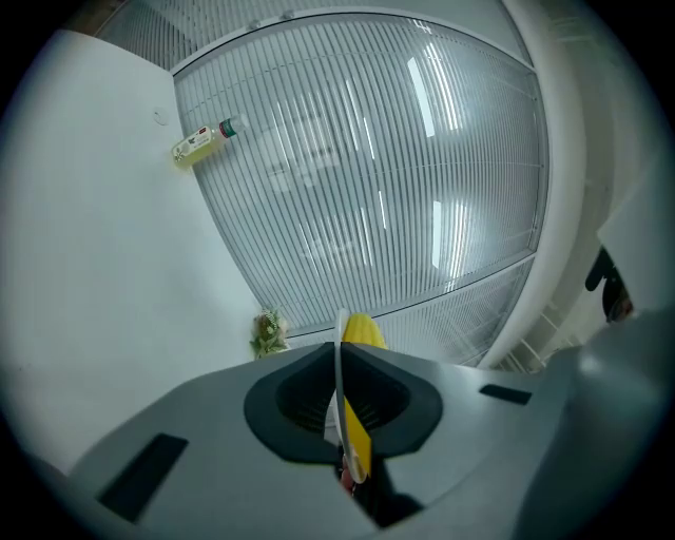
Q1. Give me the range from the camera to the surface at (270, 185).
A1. 38.7 centimetres

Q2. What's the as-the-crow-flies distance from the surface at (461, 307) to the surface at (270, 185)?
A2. 100.2 centimetres

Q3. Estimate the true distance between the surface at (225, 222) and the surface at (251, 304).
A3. 27.7 centimetres

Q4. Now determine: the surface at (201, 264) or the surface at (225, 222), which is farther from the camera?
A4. the surface at (225, 222)

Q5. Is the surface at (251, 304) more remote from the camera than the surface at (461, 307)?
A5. nope

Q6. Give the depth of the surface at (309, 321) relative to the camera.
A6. 64.9 centimetres

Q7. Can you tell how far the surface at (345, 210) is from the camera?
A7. 44.5 centimetres

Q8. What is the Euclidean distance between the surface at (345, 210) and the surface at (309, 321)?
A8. 46.4 centimetres

